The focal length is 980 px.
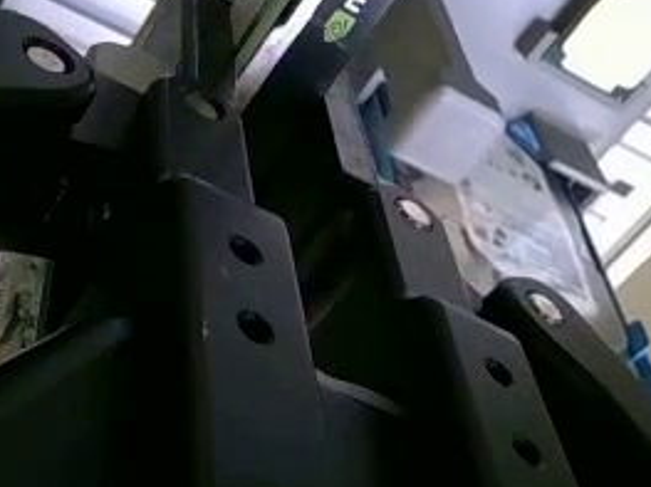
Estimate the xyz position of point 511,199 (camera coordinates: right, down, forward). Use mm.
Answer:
(75, -19, 412)

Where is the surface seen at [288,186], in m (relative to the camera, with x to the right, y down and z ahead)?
(-0.005, -0.008, 0.135)

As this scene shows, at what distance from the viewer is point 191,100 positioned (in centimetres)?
11.4

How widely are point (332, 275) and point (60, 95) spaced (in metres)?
0.041

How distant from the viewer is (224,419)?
72 mm

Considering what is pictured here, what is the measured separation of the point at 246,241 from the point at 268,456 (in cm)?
2.7

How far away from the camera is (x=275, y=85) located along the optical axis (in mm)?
131

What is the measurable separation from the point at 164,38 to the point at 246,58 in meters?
0.014

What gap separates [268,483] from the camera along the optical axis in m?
0.069

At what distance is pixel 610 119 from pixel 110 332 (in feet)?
1.378

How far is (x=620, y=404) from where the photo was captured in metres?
0.108

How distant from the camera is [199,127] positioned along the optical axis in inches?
4.31

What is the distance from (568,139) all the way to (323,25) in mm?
354

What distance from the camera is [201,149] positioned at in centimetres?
10.6

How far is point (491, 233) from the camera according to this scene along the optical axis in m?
0.378

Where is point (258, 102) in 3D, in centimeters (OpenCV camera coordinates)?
(-0.9, -1.9, 13.2)

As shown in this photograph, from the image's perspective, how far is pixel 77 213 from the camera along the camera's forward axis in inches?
4.25

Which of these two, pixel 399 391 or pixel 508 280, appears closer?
pixel 399 391
